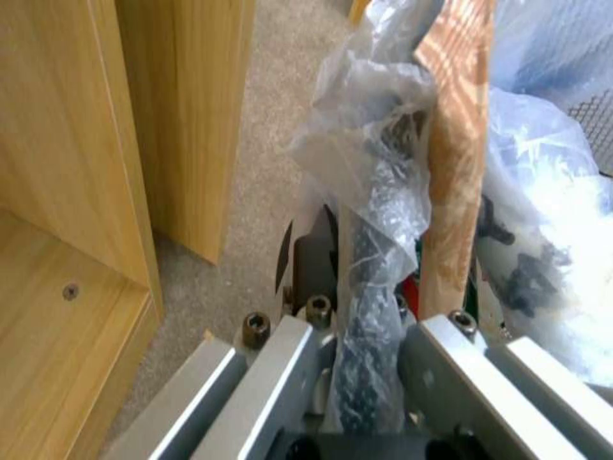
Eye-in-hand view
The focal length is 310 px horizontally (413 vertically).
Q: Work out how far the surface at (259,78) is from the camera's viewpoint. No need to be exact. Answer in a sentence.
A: Measured from the camera, the surface at (259,78) is 716 mm away.
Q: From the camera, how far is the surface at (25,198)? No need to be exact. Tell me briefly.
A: The surface at (25,198) is at a depth of 307 mm.
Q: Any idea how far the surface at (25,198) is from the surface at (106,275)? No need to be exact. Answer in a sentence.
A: The Euclidean distance from the surface at (25,198) to the surface at (106,275) measures 93 mm.
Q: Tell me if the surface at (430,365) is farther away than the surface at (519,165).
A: no
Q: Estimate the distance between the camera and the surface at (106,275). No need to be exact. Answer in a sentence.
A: From the lens, the surface at (106,275) is about 349 mm away.
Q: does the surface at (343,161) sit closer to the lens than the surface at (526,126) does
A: yes
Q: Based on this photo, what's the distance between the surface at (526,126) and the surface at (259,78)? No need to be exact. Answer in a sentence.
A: The segment joining the surface at (526,126) and the surface at (259,78) has a length of 632 mm.
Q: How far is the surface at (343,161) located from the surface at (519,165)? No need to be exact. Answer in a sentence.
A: The 3D distance between the surface at (343,161) and the surface at (519,165) comes to 123 mm.
